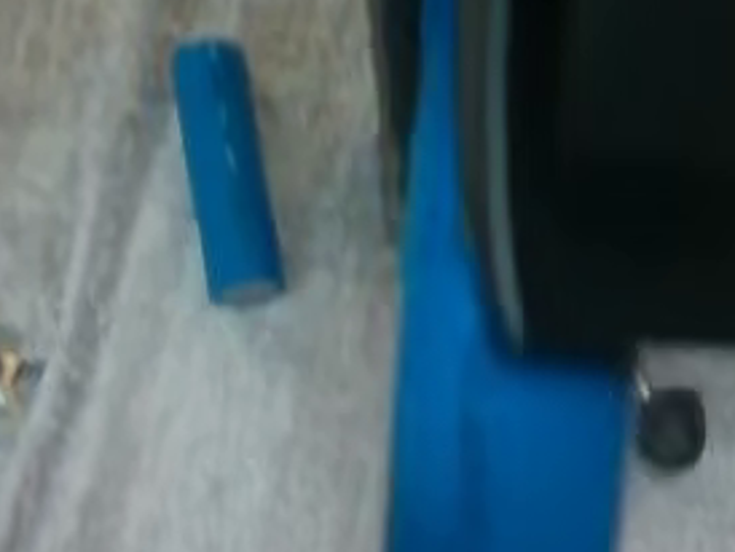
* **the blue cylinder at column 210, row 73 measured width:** 1.7 centimetres
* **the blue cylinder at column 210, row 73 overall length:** 6.5 centimetres
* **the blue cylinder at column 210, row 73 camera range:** 39.1 centimetres
